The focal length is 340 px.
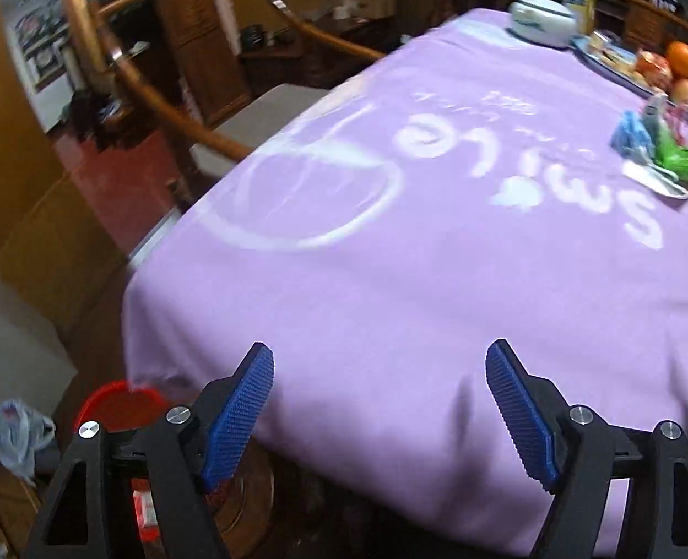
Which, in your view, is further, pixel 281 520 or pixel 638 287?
pixel 281 520

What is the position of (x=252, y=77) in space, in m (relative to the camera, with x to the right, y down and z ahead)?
(-0.524, -1.075, 1.558)

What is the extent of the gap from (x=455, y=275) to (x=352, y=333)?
0.221 ft

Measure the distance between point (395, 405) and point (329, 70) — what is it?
105.3 cm

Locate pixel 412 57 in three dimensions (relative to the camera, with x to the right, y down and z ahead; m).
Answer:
(0.082, -0.285, 0.361)

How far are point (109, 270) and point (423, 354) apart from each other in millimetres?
1672

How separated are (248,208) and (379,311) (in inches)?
4.44

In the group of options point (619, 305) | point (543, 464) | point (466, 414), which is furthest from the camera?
point (619, 305)

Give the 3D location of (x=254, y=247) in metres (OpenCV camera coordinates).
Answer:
(-0.054, -0.019, 0.198)

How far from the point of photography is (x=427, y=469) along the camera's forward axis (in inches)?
4.97

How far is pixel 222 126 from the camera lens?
83.0cm

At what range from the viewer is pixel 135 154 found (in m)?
2.17

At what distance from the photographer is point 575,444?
5.8 centimetres

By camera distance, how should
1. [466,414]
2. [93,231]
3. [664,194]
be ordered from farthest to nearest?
[93,231]
[664,194]
[466,414]

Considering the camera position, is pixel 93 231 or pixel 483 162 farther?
pixel 93 231

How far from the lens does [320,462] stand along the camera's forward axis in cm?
14.2

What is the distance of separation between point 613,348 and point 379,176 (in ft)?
0.63

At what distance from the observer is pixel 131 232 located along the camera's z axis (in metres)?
1.62

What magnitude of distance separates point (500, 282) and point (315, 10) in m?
2.46

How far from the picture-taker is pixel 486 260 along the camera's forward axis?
0.19 metres

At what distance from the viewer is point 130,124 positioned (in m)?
2.38

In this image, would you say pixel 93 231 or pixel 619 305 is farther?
pixel 93 231

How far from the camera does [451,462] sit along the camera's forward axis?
125mm
